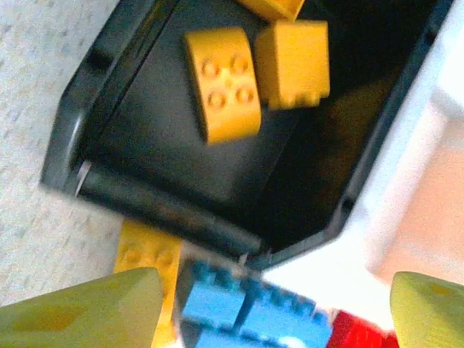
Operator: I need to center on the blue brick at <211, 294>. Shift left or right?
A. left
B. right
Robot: A
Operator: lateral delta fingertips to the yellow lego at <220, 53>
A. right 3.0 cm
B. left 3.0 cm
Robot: B
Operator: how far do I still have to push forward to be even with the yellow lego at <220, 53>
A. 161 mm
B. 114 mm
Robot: B
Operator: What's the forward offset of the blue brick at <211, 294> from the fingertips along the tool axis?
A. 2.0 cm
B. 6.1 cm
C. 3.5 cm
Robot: B
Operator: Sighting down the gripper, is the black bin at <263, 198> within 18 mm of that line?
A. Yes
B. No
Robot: B
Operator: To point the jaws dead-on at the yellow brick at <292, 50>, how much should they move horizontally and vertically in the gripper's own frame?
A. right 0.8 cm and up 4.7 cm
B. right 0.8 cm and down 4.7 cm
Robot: A
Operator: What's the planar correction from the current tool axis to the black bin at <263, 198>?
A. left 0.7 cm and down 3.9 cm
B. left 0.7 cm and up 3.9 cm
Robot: A
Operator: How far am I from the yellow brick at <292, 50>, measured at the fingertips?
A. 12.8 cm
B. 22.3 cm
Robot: A
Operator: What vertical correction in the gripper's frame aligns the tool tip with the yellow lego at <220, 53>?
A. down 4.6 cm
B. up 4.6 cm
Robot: B
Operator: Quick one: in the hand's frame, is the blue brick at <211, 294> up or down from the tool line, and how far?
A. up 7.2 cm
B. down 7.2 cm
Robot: B
